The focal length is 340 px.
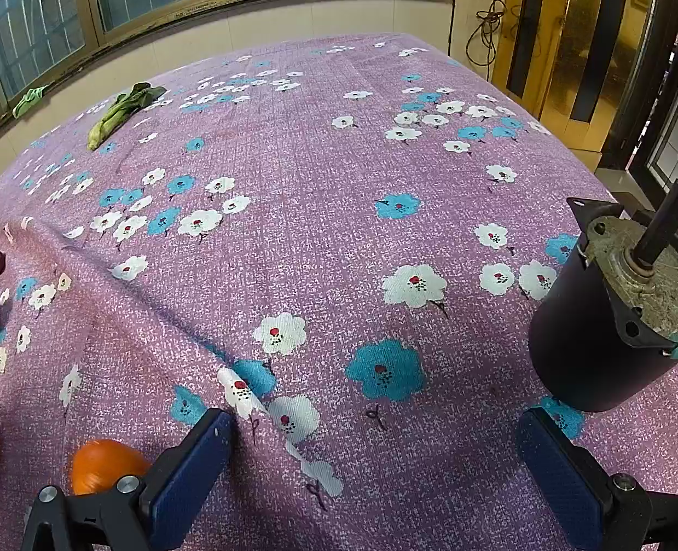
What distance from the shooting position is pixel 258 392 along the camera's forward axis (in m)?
0.117

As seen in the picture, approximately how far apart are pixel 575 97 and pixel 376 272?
51.58 inches

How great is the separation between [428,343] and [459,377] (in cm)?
1.8

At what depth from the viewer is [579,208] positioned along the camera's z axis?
3.52 inches

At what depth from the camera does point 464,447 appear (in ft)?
0.319

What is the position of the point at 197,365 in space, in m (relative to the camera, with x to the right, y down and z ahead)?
(-0.053, 0.031, 0.113)

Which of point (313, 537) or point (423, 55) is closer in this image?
point (313, 537)

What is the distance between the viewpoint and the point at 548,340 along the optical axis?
10.3 centimetres

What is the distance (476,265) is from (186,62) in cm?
132.7

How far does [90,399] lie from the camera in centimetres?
11.8

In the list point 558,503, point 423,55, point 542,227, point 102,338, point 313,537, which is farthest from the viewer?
point 423,55

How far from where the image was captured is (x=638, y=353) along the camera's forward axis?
6.3cm

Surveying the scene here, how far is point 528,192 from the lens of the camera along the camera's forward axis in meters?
0.182

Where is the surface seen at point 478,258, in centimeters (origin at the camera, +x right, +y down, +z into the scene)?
(6.5, -0.9, 14.9)

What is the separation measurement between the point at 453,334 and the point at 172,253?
0.149 metres

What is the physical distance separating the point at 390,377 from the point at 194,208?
0.155m

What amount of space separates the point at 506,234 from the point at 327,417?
0.126m

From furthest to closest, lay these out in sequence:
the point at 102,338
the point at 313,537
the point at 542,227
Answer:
the point at 542,227
the point at 102,338
the point at 313,537

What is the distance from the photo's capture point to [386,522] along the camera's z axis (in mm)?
84

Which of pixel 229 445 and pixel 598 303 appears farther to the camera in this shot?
pixel 229 445

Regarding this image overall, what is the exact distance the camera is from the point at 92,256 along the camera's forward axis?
0.181 meters

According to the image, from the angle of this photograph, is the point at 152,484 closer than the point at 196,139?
Yes

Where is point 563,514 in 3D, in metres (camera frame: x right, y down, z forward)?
(0.057, 0.061, 0.056)
